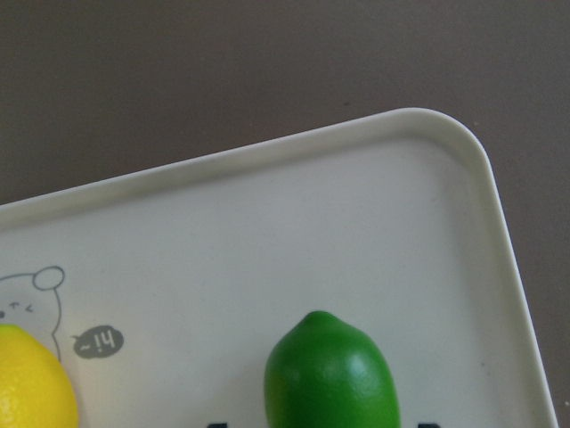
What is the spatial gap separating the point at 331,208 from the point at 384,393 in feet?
0.281

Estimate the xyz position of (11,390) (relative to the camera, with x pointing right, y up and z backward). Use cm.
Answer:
(-11.5, -7.4, -17.2)

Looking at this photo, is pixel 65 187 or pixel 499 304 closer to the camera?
pixel 499 304

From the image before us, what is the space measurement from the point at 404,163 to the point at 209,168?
95 mm

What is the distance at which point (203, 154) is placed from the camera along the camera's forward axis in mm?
215

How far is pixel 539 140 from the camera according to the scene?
0.190m

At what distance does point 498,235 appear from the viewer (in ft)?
0.611

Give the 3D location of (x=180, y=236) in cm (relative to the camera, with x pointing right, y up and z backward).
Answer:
(-5.4, -1.2, -21.2)

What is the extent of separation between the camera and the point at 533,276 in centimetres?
18.4

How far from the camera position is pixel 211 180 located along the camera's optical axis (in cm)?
21.1

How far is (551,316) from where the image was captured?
0.596ft

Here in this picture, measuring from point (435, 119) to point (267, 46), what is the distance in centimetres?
9.4

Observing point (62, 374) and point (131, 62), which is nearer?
point (62, 374)

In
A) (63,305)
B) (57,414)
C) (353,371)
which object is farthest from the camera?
(63,305)

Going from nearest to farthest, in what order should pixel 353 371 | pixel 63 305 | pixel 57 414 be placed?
pixel 353 371 → pixel 57 414 → pixel 63 305

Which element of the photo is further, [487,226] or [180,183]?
[180,183]

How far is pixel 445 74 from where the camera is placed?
199 mm

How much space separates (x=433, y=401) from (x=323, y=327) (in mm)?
68

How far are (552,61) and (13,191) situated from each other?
0.287 m

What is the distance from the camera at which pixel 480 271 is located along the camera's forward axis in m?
0.187

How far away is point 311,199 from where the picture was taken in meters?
0.203

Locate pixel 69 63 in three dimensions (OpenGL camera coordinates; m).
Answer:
(-0.124, 0.085, -0.234)

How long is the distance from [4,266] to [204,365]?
4.95 inches
